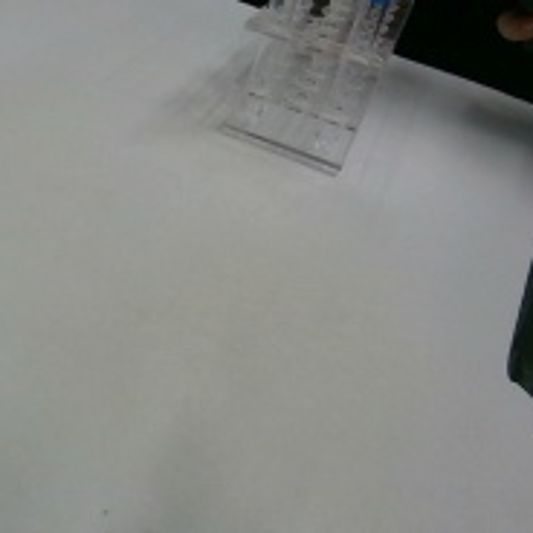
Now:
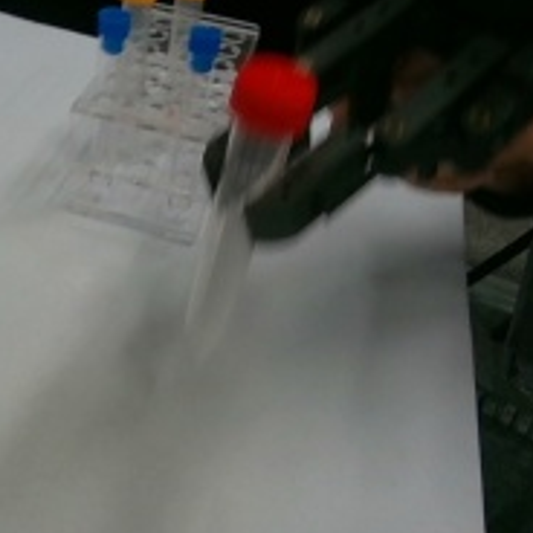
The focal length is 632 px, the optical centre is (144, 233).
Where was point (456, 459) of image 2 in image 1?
out of view
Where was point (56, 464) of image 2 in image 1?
[212, 324]
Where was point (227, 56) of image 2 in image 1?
[386, 10]
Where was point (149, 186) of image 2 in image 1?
[302, 114]
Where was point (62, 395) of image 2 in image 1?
[216, 271]
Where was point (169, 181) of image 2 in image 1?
[322, 112]
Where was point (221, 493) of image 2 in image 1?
[368, 376]
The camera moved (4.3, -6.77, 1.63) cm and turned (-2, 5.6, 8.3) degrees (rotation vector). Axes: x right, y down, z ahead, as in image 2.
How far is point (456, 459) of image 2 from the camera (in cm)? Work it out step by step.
Same point in image 1: out of view, so can't triangulate
Depth by eye: about 28.0 cm
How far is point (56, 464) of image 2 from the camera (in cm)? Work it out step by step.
Same point in image 1: (212, 324)
Lens distortion: small
With the camera's turn undone = (212, 324) rotated by (2, -5.6, -8.3) degrees = (161, 295)
Shift in y = 295 - 464 = -169 px
Pixels from centre = 295 - 233 = 62 px
Depth = (focal length * move down - pixels from centre * move ahead) / shift = (632 * (-6.77) - 62 * 1.63) / (-169) = (-4278.64 - 101.06) / (-169) = -4379.7 / (-169) = 25.9 cm
